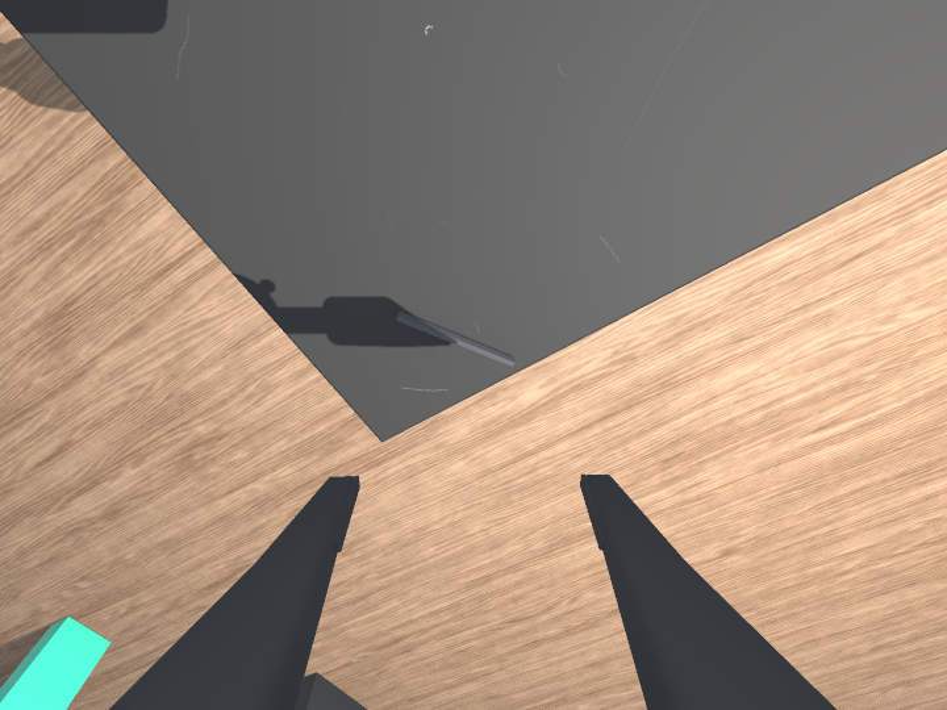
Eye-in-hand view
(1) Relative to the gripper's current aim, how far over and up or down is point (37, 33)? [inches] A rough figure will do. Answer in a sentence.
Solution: Jog 5 inches to the left and 4 inches up.
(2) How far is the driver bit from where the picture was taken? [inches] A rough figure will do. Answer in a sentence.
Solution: I'd estimate 7 inches.
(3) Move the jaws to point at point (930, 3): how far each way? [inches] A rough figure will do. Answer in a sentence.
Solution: Correction is 5 inches to the right and 5 inches up.
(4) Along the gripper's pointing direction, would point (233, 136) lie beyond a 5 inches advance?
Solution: No.
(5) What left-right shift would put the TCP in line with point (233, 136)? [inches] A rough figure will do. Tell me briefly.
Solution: 3 inches to the left to line up with point (233, 136).
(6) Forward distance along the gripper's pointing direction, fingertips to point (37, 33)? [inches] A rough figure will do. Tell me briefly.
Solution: 3 inches in the pointing direction.
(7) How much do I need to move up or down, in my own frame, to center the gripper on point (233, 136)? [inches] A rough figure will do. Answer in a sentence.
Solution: Shift 3 inches up to line up.
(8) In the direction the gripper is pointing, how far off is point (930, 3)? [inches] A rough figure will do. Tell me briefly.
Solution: Close to 3 inches.
